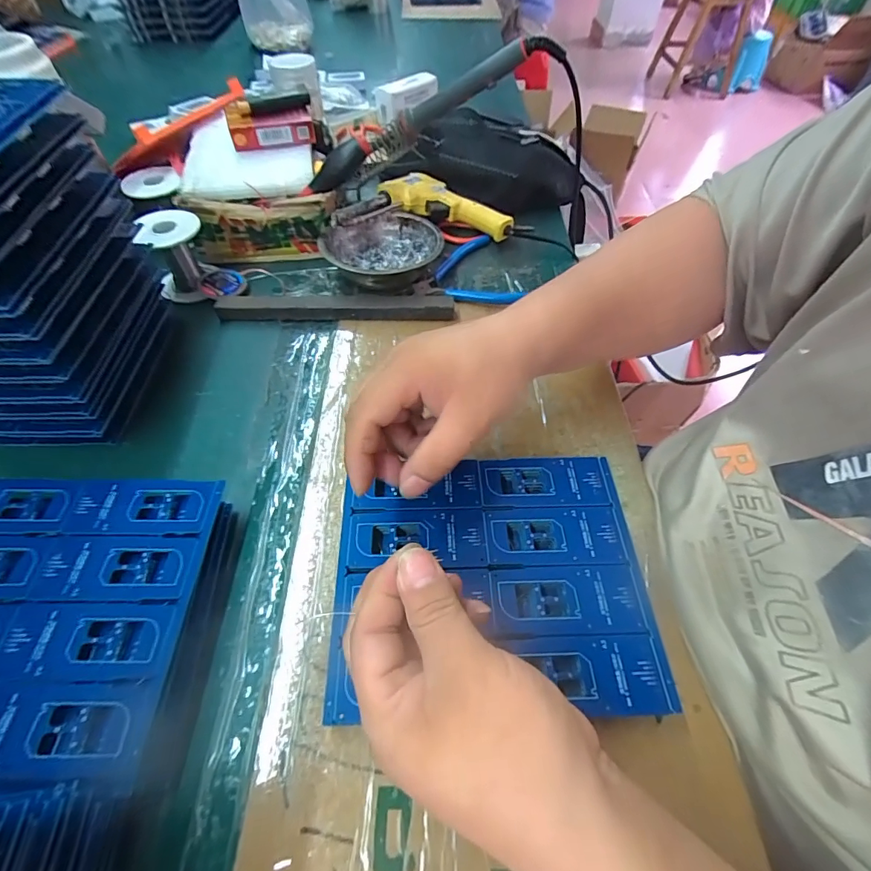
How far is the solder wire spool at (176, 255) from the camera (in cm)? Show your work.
Endpoints: (171, 209), (171, 301)
Physical span ≈ 9.5 cm
Span in pixels = 301 - 209 = 92 px
Focal length ≈ 440 px
Distance from the camera = focal length * physical span / span in pixels = 440 * 9.5 / 92 = 45.4 cm
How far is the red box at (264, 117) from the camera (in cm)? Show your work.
Endpoints: (228, 130), (312, 118)
Physical span ≈ 9.4 cm
Span in pixels = sqrt((312 - 228)^2 + (130 - 118)^2) = 85 px
Distance from the camera = focal length * physical span / span in pixels = 440 * 9.4 / 85 = 48.7 cm
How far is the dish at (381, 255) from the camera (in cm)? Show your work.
Endpoints: (318, 246), (444, 246)
Physical span ≈ 13.7 cm
Span in pixels = 444 - 318 = 126 px
Distance from the camera = focal length * physical span / span in pixels = 440 * 13.7 / 126 = 47.8 cm
